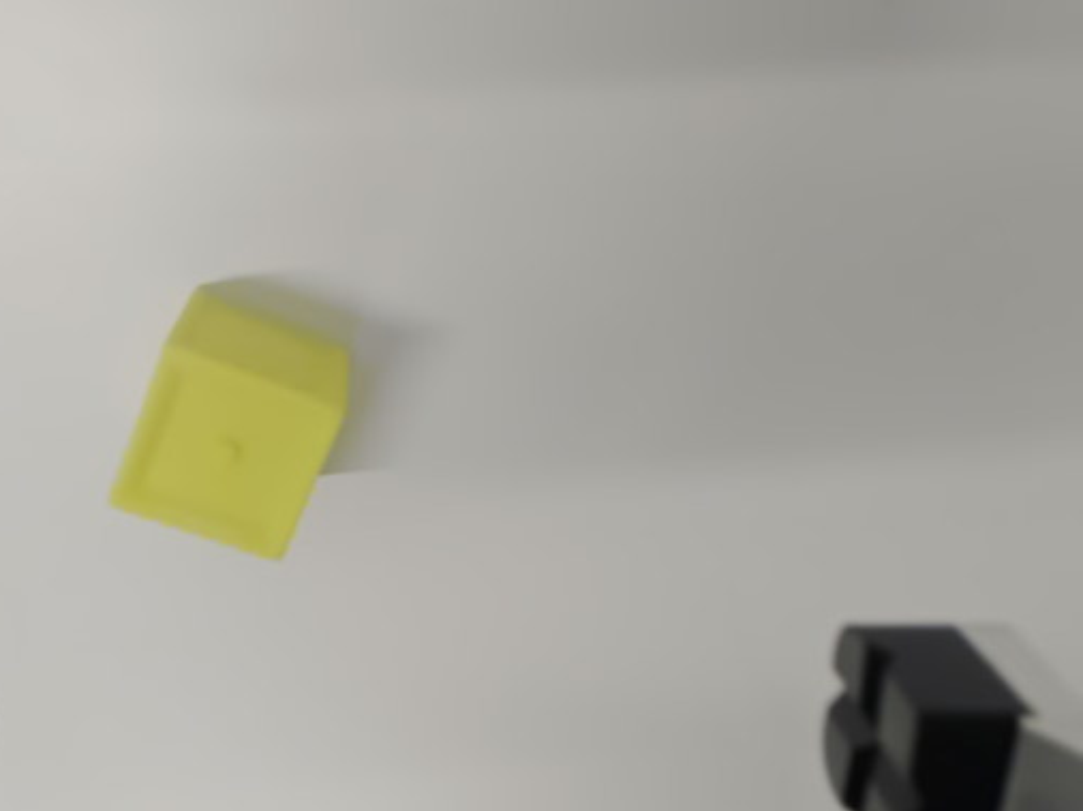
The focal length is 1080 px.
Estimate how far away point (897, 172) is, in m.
0.348
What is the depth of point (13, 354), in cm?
35.6
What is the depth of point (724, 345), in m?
0.364
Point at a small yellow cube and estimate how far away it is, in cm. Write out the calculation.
Position in the image: (242, 409)
Opposite edges: (147, 392), (326, 459)
Apparent size = √((326 - 147)² + (459 - 392)²) = 191 px
Actual size ≈ 5.3 cm
Distance from the camera = focal length × actual size / apparent size = 1080 × 5.3 / 191 = 30.0 cm
